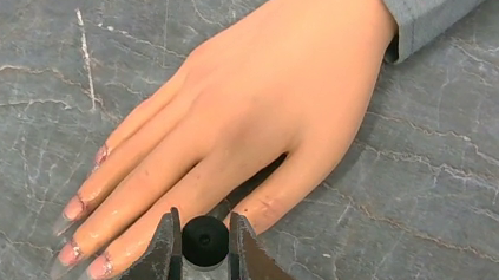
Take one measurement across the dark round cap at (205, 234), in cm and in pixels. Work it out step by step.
Physical size ≈ 1.5 cm
Opposite edges: (205, 216), (205, 268)
Size in the image = 268 − 216 = 52 px
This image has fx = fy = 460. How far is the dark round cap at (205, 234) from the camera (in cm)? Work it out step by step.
Distance from the camera = focal length × physical size / size in the image = 460 × 1.5 / 52 = 13.3 cm
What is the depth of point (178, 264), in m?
0.10
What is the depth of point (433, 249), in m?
0.19
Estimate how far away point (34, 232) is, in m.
0.23
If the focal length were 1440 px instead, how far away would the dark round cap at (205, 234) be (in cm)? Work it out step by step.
Distance from the camera = focal length × physical size / size in the image = 1440 × 1.5 / 52 = 41.5 cm
